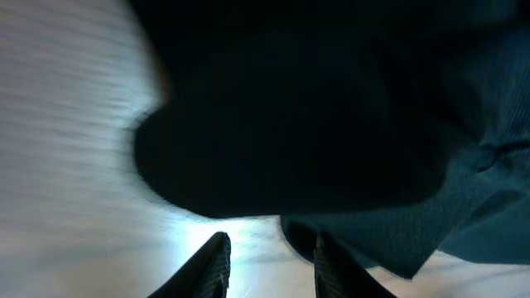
Where is the dark fabric at pixel (343, 122) vertically relative to where my hand is pointing, in the wrist camera image?
Aligning the fingers with the dark fabric at pixel (343, 122), as seen in the wrist camera, takes a vertical move of 3.0 centimetres up.
How far in front of the tool tip does the dark fabric at pixel (343, 122) sit along the gripper's pointing direction, ignoring sideways offset?
To be level with the dark fabric at pixel (343, 122), the gripper must still advance 4.3 centimetres.
The dark fabric at pixel (343, 122) - right of the hand or not? True or false?
true
